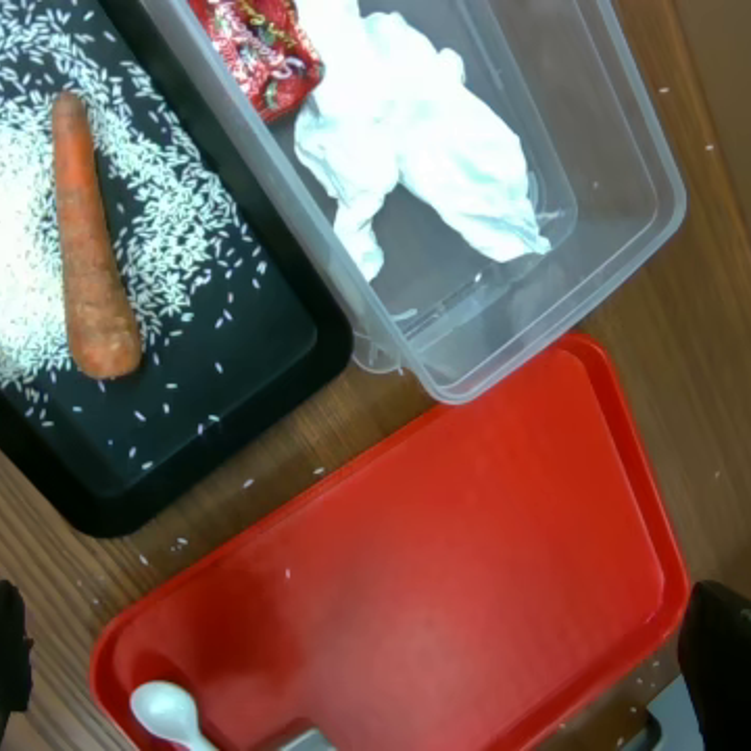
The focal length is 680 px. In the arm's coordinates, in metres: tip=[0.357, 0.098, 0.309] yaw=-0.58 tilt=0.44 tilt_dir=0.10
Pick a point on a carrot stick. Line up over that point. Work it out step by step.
Carrot stick: at (103, 347)
Going straight down, the gripper lands at: (167, 337)
Offset right in the picture: about -0.034 m
Offset up in the picture: about 0.001 m
Picture right, in the arm's axes = (cos(yaw), sin(yaw)) = (cos(-0.58), sin(-0.58)) = (0.836, -0.548)
Picture up, in the arm's axes = (-sin(yaw), cos(yaw)) = (0.548, 0.836)
Move = offset right * picture right + offset up * picture up = -0.034 * (0.836, -0.548) + 0.001 * (0.548, 0.836) = (-0.028, 0.019) m
Target = tip + move = (0.357, 0.098) + (-0.028, 0.019) = (0.329, 0.117) m
Distance to move = sqrt((-0.028)^2 + 0.019^2) = 0.034 m
Lined up before the move (within 0.02 m)? 0.034 >= 0.02, so no
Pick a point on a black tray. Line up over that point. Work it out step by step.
Black tray: at (280, 351)
Going straight down, the gripper lands at: (167, 337)
Offset right in the picture: about 0.067 m
Offset up in the picture: about -0.011 m
Picture right, in the arm's axes = (cos(yaw), sin(yaw)) = (cos(-0.58), sin(-0.58)) = (0.836, -0.548)
Picture up, in the arm's axes = (-sin(yaw), cos(yaw)) = (0.548, 0.836)
Move = offset right * picture right + offset up * picture up = 0.067 * (0.836, -0.548) + (-0.011) * (0.548, 0.836) = (0.050, -0.046) m
Target = tip + move = (0.357, 0.098) + (0.050, -0.046) = (0.407, 0.052) m
Distance to move = sqrt(0.050^2 + (-0.046)^2) = 0.068 m
Lined up before the move (within 0.02 m)? 0.068 >= 0.02, so no
